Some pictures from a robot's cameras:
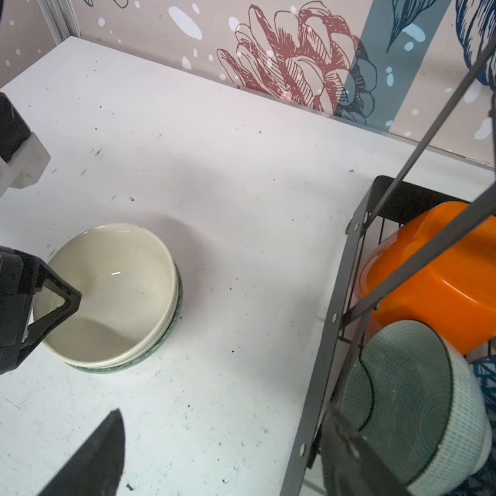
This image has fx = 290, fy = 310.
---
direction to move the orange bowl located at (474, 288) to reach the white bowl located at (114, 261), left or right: left
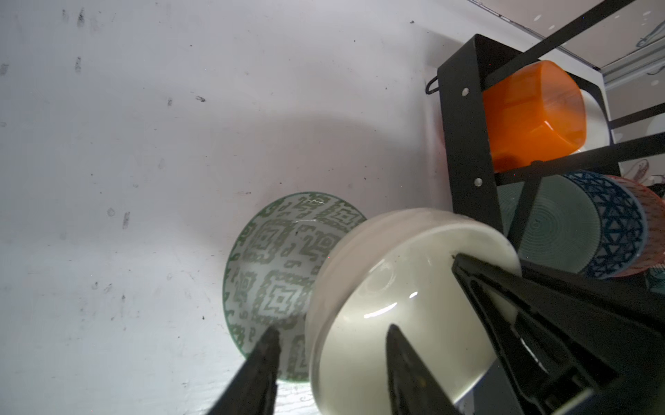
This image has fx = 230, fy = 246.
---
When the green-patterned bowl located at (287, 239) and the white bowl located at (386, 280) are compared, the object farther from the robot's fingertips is the green-patterned bowl.
